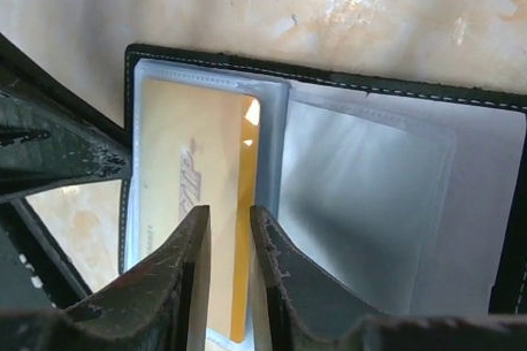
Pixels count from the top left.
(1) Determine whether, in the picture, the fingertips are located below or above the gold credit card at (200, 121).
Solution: Below
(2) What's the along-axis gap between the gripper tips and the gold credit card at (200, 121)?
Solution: About 3.4 cm
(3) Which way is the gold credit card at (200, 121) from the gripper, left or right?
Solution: Left
